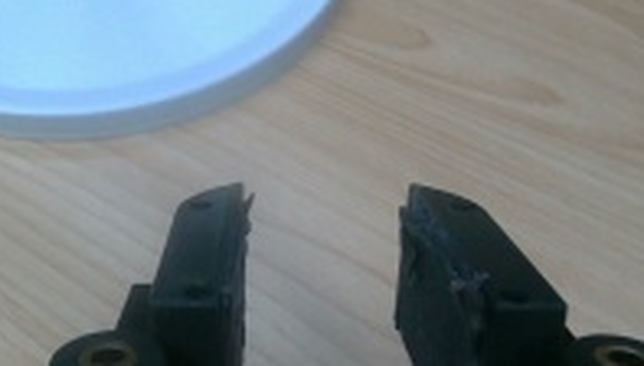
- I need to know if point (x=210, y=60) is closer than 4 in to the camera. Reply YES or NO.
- NO
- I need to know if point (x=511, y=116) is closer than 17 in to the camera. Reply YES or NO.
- YES
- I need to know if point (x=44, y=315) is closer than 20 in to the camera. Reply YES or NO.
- YES
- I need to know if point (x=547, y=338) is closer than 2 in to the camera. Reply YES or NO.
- NO
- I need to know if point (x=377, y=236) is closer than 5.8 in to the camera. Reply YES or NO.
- NO
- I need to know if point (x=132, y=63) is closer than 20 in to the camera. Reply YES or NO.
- YES
